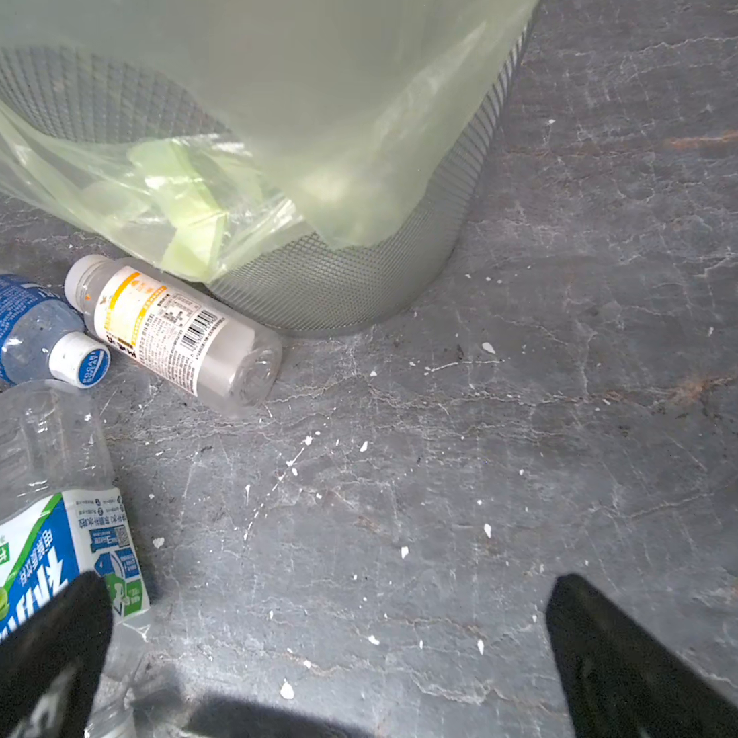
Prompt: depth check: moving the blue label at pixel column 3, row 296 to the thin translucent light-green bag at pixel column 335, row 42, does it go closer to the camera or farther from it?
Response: closer

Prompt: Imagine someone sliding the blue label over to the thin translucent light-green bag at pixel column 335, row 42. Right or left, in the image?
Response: right

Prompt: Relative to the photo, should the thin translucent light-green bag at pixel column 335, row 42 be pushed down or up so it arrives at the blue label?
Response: down

